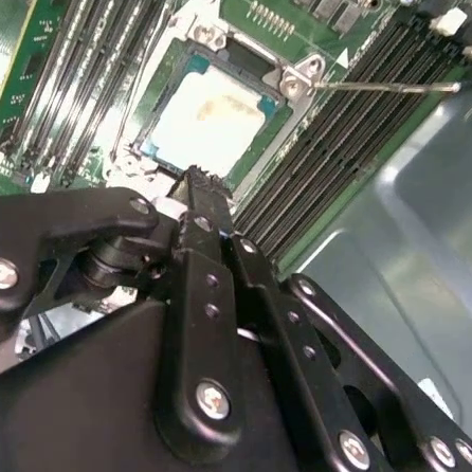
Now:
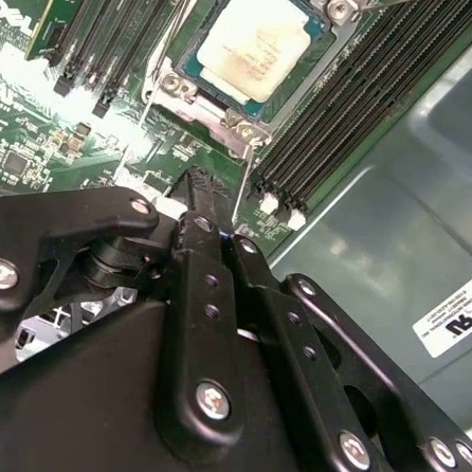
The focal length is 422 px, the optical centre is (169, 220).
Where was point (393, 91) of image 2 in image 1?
[357, 157]
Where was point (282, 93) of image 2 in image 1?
[243, 165]
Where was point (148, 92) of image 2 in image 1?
[108, 171]
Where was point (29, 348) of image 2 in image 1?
hidden
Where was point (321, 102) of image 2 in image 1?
[284, 171]
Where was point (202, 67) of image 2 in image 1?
[157, 148]
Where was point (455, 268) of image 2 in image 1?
[410, 363]
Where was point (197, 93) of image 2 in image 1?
[156, 170]
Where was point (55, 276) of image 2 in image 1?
on the gripper
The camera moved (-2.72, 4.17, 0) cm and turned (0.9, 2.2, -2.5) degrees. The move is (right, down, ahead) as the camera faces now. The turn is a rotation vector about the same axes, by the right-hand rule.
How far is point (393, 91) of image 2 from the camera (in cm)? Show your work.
In image 1: (357, 157)
Lens distortion: small
With the camera's turn undone = (357, 157) rotated by (-0.9, -2.2, 2.5) degrees = (340, 172)
Parallax in y = 172 - 91 = 81 px
Pixels from centre = 172 - 220 = -48 px
Depth = (focal length * move down - pixels from centre * move ahead) / parallax = (422 * 4.17 - (-48) * 0) / 81 = (1759.74 - 0) / 81 = 1759.74 / 81 = 21.7 cm
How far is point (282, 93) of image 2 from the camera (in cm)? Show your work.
In image 1: (243, 165)
Lens distortion: small
With the camera's turn undone = (243, 165) rotated by (-0.9, -2.2, 2.5) degrees = (228, 175)
Parallax in y = 175 - 93 = 82 px
Pixels from centre = 175 - 220 = -45 px
Depth = (focal length * move down - pixels from centre * move ahead) / parallax = (422 * 4.17 - (-45) * 0) / 82 = (1759.74 - 0) / 82 = 1759.74 / 82 = 21.5 cm
